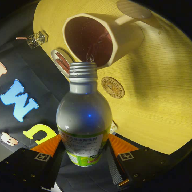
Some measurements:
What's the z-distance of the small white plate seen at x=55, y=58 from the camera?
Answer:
37.4 centimetres
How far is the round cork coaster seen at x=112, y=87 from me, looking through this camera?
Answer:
31.1 centimetres
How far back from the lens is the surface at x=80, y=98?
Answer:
7.9 centimetres
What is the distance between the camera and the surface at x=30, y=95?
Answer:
57.8 centimetres
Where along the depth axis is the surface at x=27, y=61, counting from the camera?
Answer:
53.2 centimetres
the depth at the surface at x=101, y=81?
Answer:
32.6 centimetres
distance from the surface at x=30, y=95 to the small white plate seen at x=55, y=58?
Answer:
45.0 centimetres
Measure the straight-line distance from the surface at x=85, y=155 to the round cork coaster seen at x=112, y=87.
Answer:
26.3 centimetres
